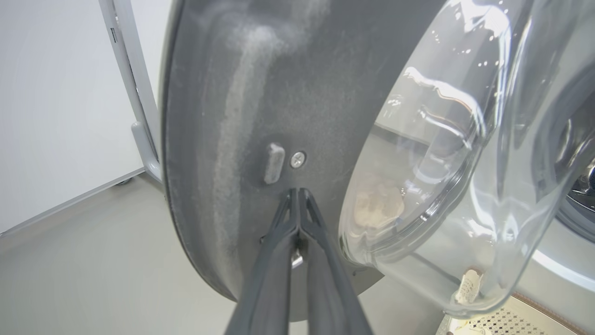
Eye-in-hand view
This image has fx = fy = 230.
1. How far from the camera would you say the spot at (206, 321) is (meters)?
Approximately 0.479 meters.
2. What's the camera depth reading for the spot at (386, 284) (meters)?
Approximately 0.568 meters.
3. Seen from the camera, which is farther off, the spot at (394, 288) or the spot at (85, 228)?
The spot at (85, 228).
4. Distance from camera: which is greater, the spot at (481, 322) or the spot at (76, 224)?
The spot at (76, 224).
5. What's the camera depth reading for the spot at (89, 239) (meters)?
Approximately 0.640 meters.
